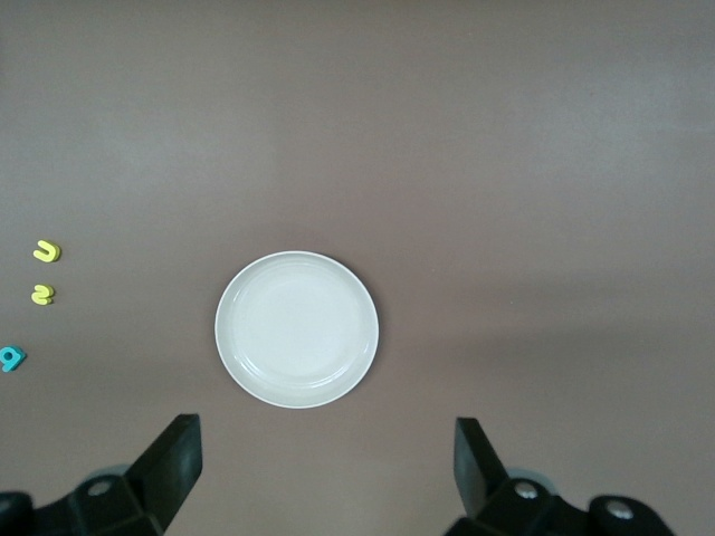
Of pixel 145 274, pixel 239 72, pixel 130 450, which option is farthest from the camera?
pixel 130 450

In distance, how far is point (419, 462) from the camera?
1.883 feet

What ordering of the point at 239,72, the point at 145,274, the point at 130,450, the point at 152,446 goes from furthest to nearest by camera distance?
1. the point at 130,450
2. the point at 145,274
3. the point at 239,72
4. the point at 152,446

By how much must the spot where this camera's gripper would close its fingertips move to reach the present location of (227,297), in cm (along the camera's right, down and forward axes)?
(-15.0, -2.6, 35.8)

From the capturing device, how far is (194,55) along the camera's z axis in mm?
499

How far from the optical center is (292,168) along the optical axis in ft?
1.701

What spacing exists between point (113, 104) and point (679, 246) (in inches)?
27.93

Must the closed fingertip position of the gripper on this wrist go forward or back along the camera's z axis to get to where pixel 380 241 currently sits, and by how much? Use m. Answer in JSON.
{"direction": "forward", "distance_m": 0.368}

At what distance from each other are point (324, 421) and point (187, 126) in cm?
40.6

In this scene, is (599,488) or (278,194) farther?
(599,488)

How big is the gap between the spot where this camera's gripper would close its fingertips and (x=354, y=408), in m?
0.417

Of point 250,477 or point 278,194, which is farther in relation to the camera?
point 250,477

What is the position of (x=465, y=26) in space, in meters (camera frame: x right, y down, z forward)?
(0.121, -0.281, 0.494)

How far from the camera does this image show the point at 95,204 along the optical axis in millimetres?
525

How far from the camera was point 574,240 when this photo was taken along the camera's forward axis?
0.531 m

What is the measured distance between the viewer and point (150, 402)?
563mm

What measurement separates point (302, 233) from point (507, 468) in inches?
16.23

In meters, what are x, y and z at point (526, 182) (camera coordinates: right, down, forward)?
(0.201, -0.105, 0.521)

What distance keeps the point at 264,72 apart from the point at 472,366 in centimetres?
44.1

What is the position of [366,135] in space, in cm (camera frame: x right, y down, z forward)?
(0.8, -15.9, 51.3)

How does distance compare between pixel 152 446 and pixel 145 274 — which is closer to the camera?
pixel 152 446

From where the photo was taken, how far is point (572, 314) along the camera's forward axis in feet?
1.786

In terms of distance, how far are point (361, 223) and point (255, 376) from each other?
0.771ft

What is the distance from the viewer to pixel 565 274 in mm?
537

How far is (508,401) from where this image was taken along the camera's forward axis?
561mm

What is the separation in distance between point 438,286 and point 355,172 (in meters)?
0.173

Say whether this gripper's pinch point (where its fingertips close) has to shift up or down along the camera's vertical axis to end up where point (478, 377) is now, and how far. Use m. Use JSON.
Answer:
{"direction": "down", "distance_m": 0.080}
